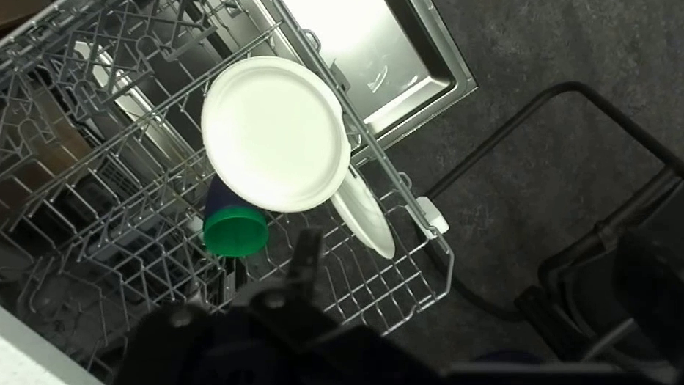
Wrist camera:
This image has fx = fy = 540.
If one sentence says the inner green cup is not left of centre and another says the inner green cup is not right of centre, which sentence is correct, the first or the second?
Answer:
The second
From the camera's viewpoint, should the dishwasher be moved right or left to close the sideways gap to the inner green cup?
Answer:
Right
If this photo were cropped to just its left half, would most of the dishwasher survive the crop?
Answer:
Yes
